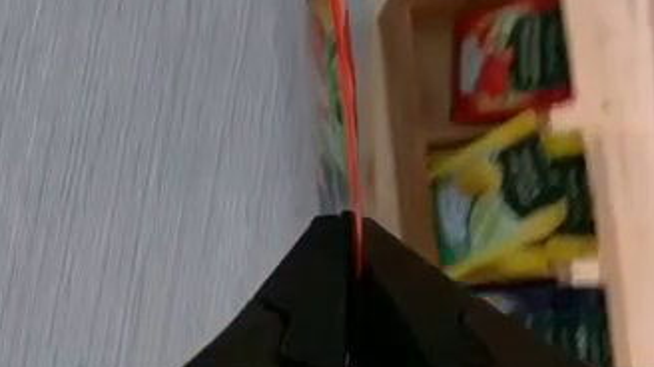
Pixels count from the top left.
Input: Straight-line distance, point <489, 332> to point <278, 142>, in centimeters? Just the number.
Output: 32.9
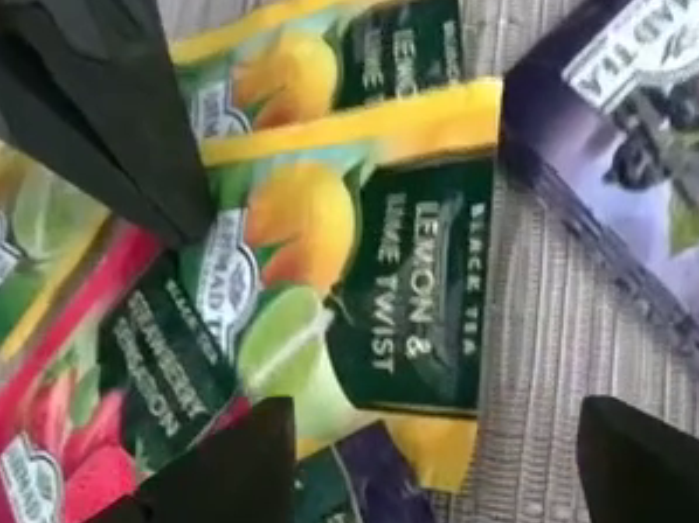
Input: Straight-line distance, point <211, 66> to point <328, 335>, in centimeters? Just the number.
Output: 7.8
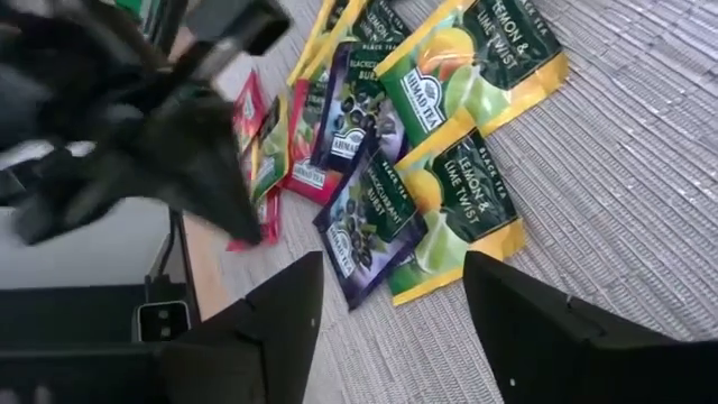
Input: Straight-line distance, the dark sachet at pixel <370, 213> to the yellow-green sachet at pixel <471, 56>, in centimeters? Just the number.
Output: 8.7
